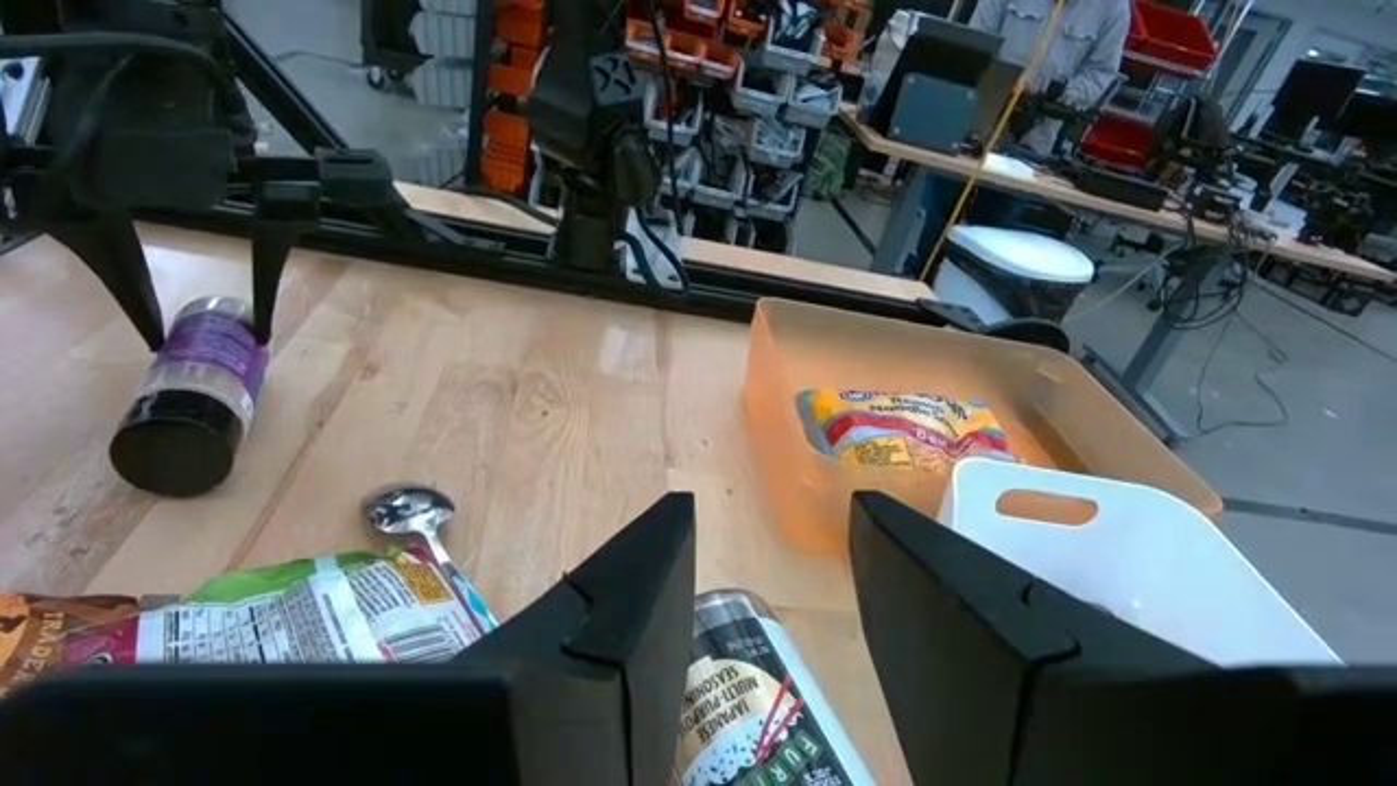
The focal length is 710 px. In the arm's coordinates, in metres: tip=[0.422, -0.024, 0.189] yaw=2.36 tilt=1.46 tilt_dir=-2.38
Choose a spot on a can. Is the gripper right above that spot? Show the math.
Can: at (765, 739)
Where the gripper would land: below the picture
Error right in the picture ≈ 0.036 m
Error up in the picture ≈ 0.057 m
Picture right, in the arm's axes = (cos(yaw), sin(yaw)) = (cos(2.36), sin(2.36)) = (-0.710, 0.704)
Picture up, in the arm's axes = (-sin(yaw), cos(yaw)) = (-0.704, -0.710)
Move = error right * picture right + error up * picture up = 0.036 * (-0.710, 0.704) + 0.057 * (-0.704, -0.710) = (-0.066, -0.015) m
Target = tip + move = (0.422, -0.024) + (-0.066, -0.015) = (0.356, -0.039) m
Length of the move = sqrt((-0.066)^2 + (-0.015)^2) = 0.068 m
Lined up (within 0.02 m)? 0.068 >= 0.02, so no
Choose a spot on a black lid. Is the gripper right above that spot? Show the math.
Black lid: at (177, 439)
Where the gripper would land: below the picture
Error right in the picture ≈ -0.214 m
Error up in the picture ≈ 0.174 m
Picture right, in the arm's axes = (cos(yaw), sin(yaw)) = (cos(2.36), sin(2.36)) = (-0.710, 0.704)
Picture up, in the arm's axes = (-sin(yaw), cos(yaw)) = (-0.704, -0.710)
Move = error right * picture right + error up * picture up = -0.214 * (-0.710, 0.704) + 0.174 * (-0.704, -0.710) = (0.029, -0.274) m
Target = tip + move = (0.422, -0.024) + (0.029, -0.274) = (0.451, -0.298) m
Length of the move = sqrt(0.029^2 + (-0.274)^2) = 0.276 m
Lined up (within 0.02 m)? 0.276 >= 0.02, so no
